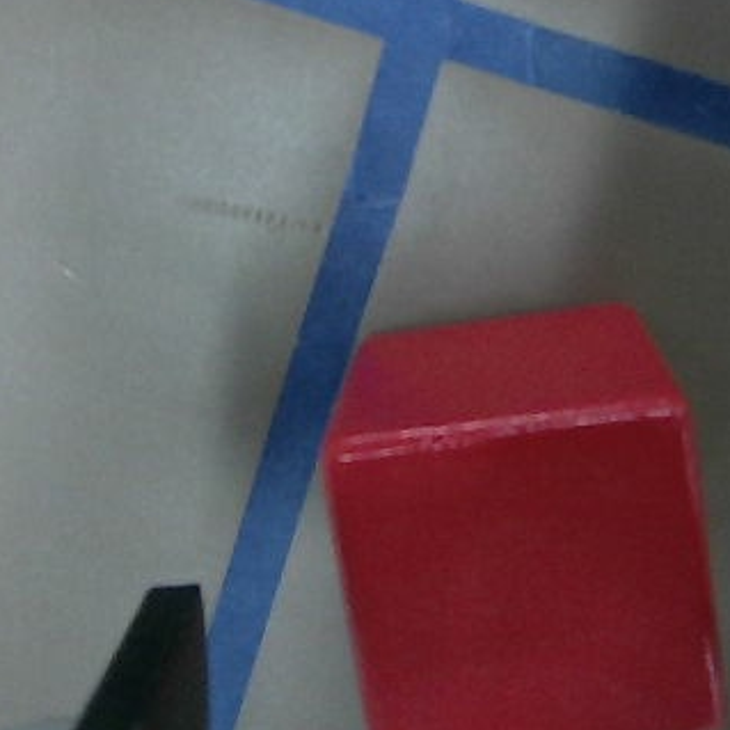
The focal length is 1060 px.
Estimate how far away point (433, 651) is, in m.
0.142
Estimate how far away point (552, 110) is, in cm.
17.6
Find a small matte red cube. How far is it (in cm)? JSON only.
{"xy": [516, 488], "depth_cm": 13.8}
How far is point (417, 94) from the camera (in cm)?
17.6
